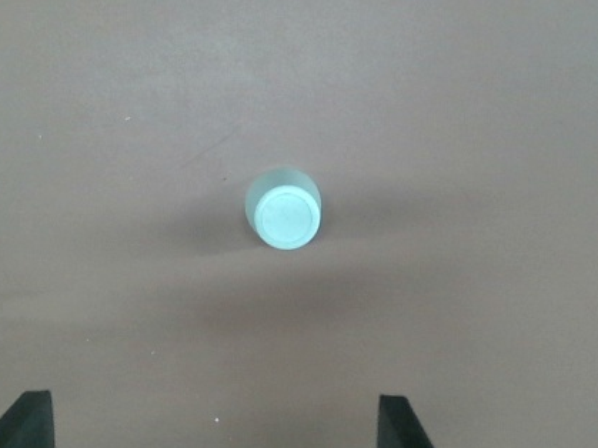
Estimate how far from the lens the spot at pixel (x=179, y=204) is. Roughly is fine.
=> Estimated at 54 cm.
Estimate how far from the lens the spot at pixel (x=473, y=216) is. Roughly is fine.
=> Estimated at 57 cm.
Estimate how far from the lens the spot at pixel (x=483, y=163) is. Roughly is fine.
=> Estimated at 56 cm.
Estimate how far from the lens the spot at pixel (x=100, y=62) is. Roughly is fine.
=> Estimated at 51 cm.
Estimate how far from the lens the spot at pixel (x=293, y=39) is. Roughly is fine.
=> Estimated at 53 cm.
